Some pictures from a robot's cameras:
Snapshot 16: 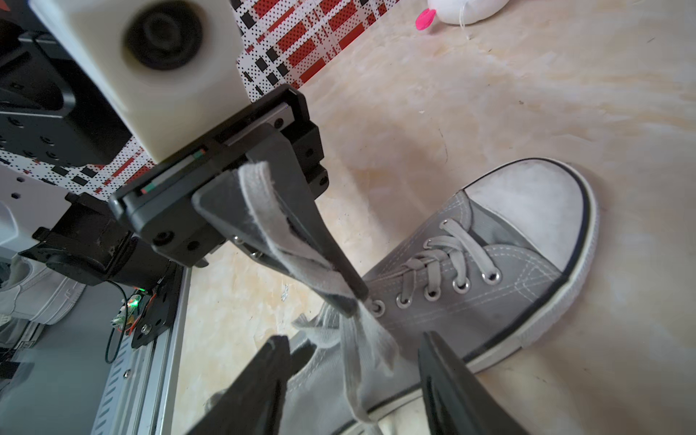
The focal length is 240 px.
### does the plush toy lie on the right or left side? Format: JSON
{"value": "right"}

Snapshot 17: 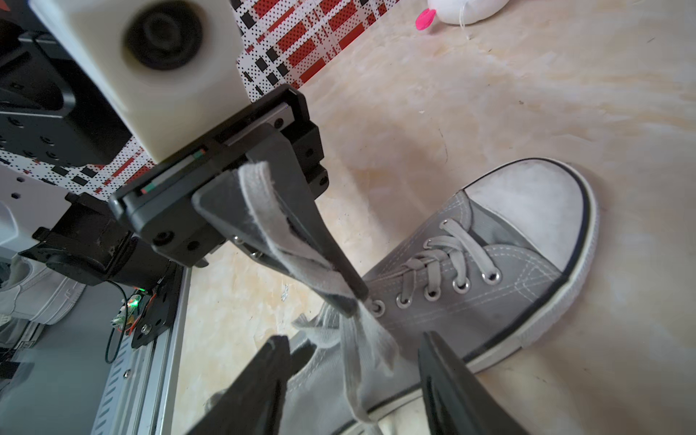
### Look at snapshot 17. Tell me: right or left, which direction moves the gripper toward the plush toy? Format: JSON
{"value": "right"}

